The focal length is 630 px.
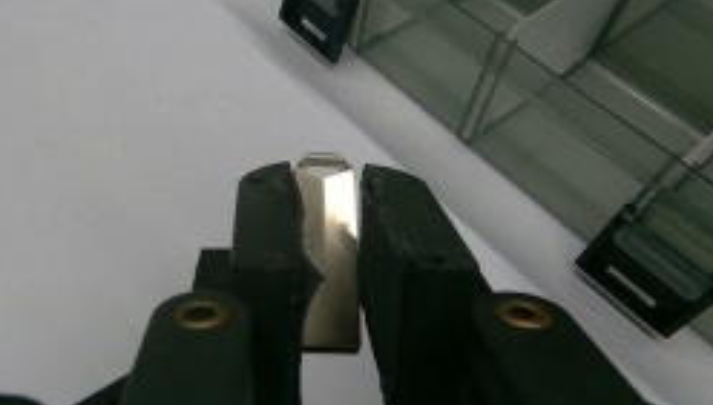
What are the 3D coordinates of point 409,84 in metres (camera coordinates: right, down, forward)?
(0.016, -0.036, 0.195)

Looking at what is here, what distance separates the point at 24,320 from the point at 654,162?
0.147 metres

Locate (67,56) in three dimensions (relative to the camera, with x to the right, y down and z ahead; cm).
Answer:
(-9.4, -4.8, 19.1)

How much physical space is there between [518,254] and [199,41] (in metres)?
0.120

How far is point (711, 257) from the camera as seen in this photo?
0.465 feet

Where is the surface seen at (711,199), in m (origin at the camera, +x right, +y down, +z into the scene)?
(0.072, -0.001, 0.139)

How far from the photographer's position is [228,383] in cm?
5.8

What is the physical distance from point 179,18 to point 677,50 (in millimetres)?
157

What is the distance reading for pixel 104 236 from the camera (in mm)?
156

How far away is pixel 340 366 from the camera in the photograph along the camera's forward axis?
0.147 m

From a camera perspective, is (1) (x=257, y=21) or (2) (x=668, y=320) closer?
(2) (x=668, y=320)

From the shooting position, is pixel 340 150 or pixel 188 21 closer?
pixel 340 150

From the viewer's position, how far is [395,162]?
0.609 feet

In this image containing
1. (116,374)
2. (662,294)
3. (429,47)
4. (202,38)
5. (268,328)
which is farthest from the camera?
(202,38)

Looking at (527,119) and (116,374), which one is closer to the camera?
(116,374)

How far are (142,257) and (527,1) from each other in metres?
0.159

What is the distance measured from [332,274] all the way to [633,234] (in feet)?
0.289

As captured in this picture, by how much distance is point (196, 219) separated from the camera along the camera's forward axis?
164mm

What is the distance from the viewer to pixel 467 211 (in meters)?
0.179

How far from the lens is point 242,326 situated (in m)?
0.067

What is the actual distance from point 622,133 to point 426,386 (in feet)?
0.303

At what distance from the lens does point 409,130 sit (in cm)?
19.3

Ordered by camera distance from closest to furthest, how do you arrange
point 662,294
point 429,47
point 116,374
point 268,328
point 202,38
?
point 268,328 → point 116,374 → point 662,294 → point 429,47 → point 202,38
